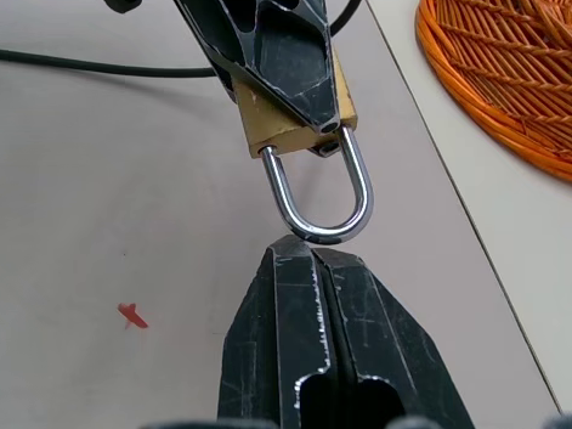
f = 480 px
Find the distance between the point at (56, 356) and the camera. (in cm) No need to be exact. The camera sees the point at (56, 356) at a depth of 19 cm.
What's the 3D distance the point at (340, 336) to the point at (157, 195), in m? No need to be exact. The point at (157, 195) lies at a distance from the point at (340, 336) of about 0.20 m.
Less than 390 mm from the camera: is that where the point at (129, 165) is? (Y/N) Y
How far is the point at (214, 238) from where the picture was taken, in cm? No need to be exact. The point at (214, 238) appears at a camera distance of 25 cm.
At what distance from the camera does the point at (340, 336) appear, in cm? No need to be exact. Looking through the camera, the point at (340, 336) is about 7 cm away.
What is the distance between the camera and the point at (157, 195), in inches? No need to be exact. Looking through the camera, the point at (157, 195) is about 10 in away.
